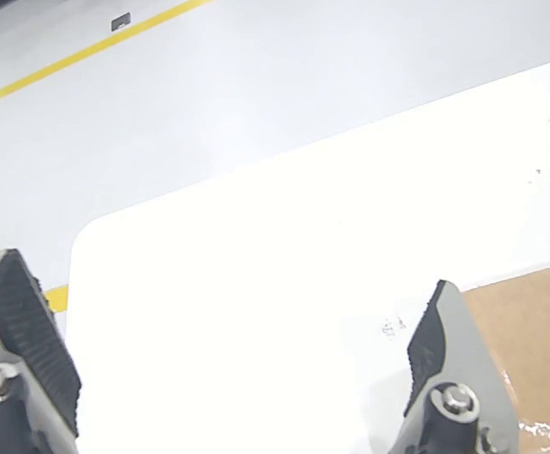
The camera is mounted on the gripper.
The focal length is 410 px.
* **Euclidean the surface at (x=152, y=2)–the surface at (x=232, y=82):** 0.96 meters
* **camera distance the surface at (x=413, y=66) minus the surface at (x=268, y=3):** -0.43 meters
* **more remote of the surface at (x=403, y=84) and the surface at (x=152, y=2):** The surface at (x=152, y=2)
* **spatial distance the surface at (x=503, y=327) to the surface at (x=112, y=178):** 1.54 meters
